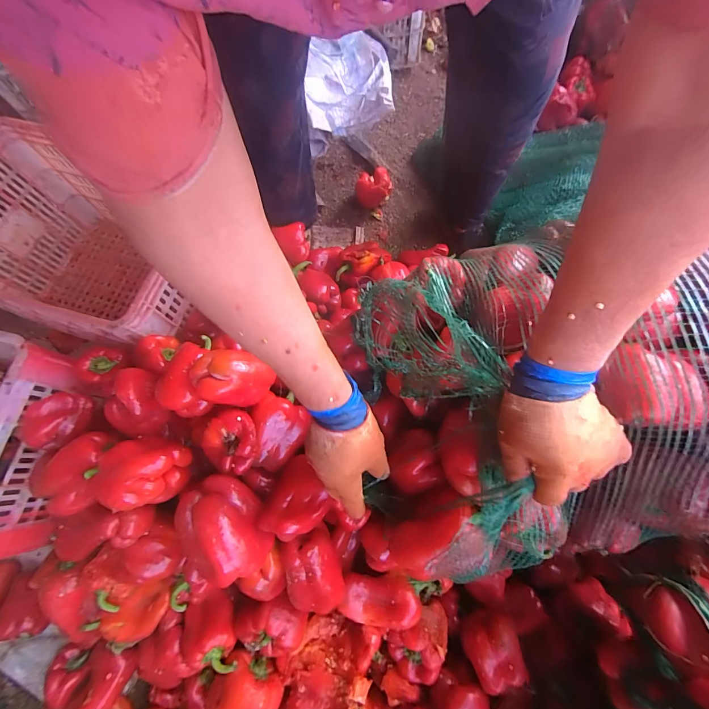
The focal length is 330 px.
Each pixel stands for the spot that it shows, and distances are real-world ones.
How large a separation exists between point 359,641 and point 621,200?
2.140 feet

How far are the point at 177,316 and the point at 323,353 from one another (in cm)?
44.6

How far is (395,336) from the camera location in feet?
1.32

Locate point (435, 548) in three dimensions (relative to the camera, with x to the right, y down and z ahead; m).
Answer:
(0.088, 0.209, 0.359)

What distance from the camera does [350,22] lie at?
22.9 centimetres

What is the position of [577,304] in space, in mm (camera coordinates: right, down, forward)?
(171, -38, 255)

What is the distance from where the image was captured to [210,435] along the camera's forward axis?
1.486ft

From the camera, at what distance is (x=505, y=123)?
22.45 inches

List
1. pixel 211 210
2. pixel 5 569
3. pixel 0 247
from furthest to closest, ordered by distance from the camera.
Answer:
1. pixel 0 247
2. pixel 5 569
3. pixel 211 210

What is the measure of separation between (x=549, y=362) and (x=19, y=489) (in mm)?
773

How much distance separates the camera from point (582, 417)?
292mm

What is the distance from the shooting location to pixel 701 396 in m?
0.29

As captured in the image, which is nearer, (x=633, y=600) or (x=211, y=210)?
(x=211, y=210)

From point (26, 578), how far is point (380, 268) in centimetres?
91.2

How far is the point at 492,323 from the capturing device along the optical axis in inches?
14.93

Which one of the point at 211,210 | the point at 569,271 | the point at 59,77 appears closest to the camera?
the point at 59,77

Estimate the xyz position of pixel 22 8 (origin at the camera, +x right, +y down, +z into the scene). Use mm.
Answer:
(-128, -133, 128)

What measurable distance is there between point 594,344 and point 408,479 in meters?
0.27

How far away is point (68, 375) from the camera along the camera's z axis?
1.918ft

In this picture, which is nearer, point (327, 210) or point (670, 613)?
point (670, 613)

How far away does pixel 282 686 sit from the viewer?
50.7cm

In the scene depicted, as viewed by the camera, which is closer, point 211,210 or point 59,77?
point 59,77

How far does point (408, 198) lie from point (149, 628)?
1065 millimetres
